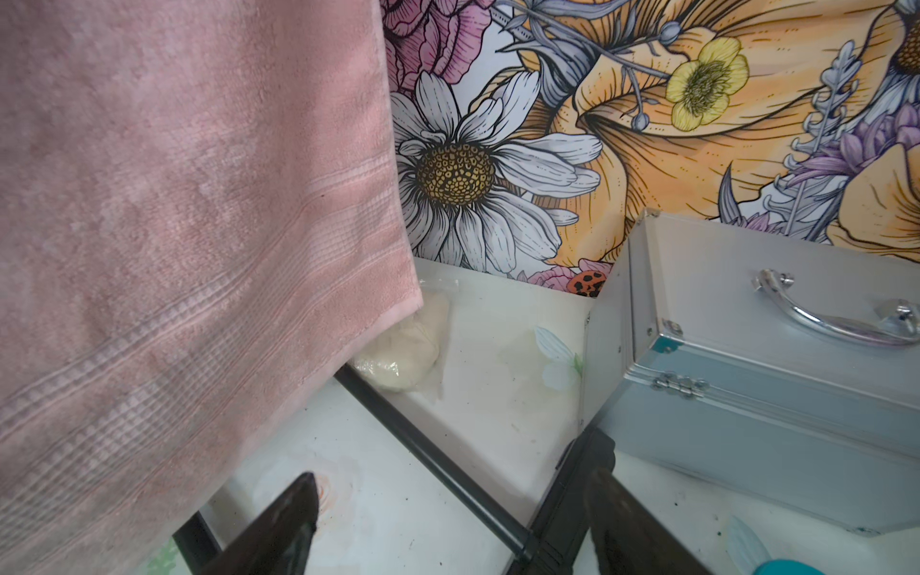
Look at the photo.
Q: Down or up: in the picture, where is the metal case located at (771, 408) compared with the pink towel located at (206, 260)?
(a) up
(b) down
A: (b) down
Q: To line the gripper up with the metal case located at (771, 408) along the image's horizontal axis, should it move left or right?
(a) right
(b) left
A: (a) right
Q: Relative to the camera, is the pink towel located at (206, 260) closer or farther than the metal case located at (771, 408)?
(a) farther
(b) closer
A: (b) closer
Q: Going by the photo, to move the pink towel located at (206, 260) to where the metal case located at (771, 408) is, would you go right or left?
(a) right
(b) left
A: (a) right
